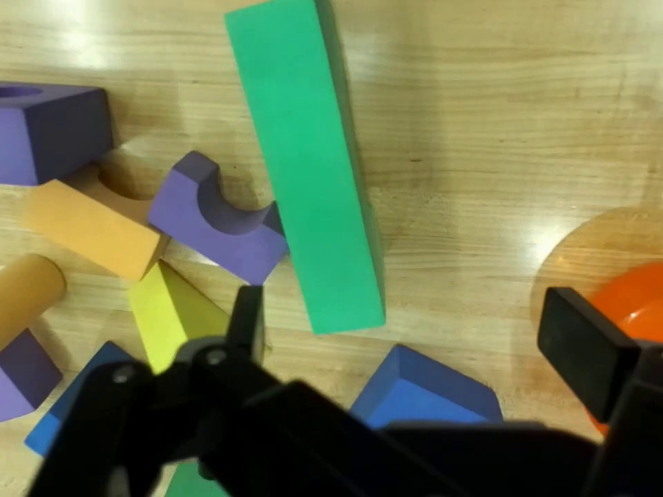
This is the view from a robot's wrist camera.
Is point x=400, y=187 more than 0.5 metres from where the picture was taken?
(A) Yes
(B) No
B
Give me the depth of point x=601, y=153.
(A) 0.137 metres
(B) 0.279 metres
B
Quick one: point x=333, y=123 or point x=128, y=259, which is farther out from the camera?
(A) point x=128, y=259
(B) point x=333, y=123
A
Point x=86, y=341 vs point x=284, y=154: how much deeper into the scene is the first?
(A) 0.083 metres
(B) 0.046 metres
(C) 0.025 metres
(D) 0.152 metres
D
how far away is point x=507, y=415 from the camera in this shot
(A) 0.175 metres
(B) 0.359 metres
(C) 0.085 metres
B
